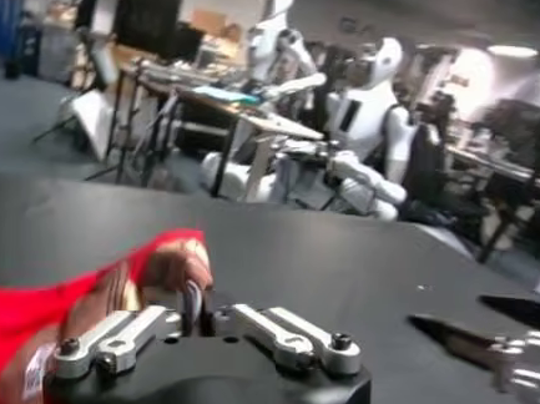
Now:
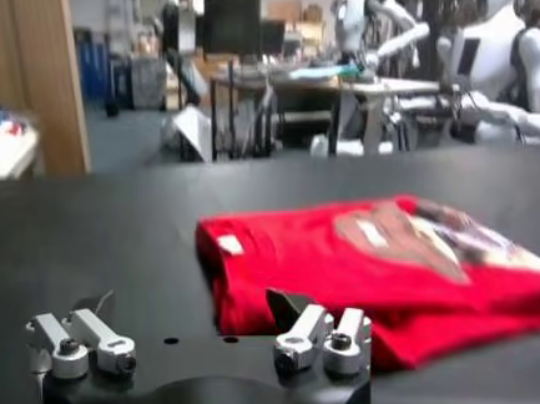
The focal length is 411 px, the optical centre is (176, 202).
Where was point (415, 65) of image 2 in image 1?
[308, 108]
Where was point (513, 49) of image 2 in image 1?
[383, 120]
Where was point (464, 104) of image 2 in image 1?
[337, 160]
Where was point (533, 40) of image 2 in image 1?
[398, 117]
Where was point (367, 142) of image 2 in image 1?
[253, 171]
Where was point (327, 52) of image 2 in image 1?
[235, 75]
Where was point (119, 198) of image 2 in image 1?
out of view
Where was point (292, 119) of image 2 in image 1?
[192, 128]
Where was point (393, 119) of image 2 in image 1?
[279, 155]
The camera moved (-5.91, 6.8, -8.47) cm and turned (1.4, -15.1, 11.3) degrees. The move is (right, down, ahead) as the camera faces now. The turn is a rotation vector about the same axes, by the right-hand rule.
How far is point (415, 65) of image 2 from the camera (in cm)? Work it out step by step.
Match in image 1: (308, 108)
Lens distortion: small
With the camera's turn undone = (308, 108) rotated by (-1.4, 15.1, -11.3) degrees = (416, 69)
Shift in y = 69 - 65 = 4 px, too small to triangulate
Estimated depth ≈ 296.8 cm
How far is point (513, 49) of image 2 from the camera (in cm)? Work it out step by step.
Match in image 1: (383, 120)
Lens distortion: small
With the camera's turn undone = (383, 120) rotated by (-1.4, 15.1, -11.3) degrees = (516, 58)
Shift in y = 58 - 49 = 9 px, too small to triangulate
Estimated depth ≈ 170.2 cm
